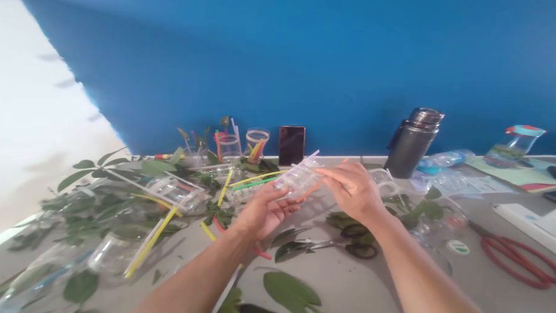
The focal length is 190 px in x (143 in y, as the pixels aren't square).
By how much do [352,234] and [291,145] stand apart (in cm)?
47.2

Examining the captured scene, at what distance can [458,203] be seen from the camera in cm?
46.2

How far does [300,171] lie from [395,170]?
356 mm

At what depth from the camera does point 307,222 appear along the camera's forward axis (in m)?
0.42

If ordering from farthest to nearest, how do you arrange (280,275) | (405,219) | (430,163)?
(430,163), (405,219), (280,275)

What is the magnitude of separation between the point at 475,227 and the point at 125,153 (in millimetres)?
945

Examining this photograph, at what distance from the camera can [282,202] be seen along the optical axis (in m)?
0.41

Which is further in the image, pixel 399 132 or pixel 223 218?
pixel 399 132

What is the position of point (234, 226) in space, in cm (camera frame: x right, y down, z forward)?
(-6.6, 14.7, 33.1)

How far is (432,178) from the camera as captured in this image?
517 millimetres

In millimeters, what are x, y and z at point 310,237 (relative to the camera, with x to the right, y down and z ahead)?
(64, 202, 385)

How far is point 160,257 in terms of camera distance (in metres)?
0.36

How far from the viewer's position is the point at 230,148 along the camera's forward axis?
2.047 feet

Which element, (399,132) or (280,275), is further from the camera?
(399,132)

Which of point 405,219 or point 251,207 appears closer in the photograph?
point 251,207

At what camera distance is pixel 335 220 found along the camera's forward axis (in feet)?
1.37

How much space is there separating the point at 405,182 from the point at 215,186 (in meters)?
0.53

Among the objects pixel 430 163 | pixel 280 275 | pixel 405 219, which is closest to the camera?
pixel 280 275

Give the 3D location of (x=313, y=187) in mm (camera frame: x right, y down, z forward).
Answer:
(72, 81, 384)

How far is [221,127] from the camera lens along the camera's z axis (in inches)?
22.71

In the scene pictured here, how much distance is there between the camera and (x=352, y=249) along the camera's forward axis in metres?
0.36

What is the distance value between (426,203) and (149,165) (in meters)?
0.61

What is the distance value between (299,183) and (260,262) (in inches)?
7.05
